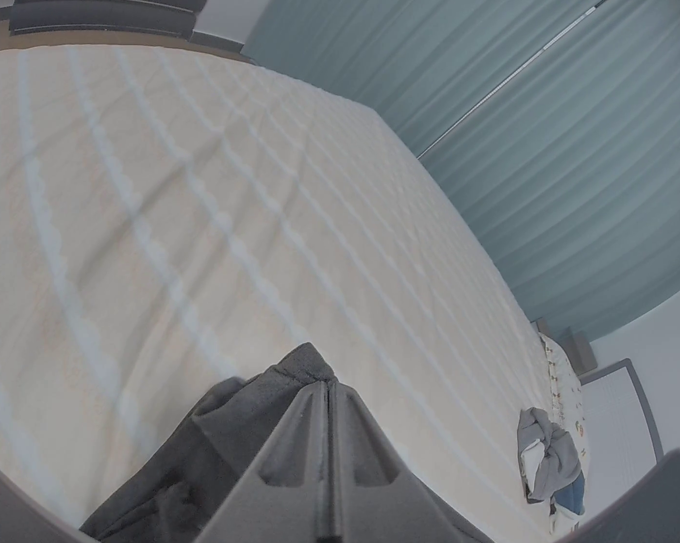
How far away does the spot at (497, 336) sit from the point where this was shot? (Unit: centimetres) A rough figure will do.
65
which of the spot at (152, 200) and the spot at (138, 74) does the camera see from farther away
spot at (138, 74)
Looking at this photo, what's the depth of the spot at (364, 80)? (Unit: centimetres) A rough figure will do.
134
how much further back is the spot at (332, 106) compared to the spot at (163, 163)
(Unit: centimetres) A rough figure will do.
47
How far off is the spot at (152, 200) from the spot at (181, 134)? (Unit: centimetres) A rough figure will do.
12
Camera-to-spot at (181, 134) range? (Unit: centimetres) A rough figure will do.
25
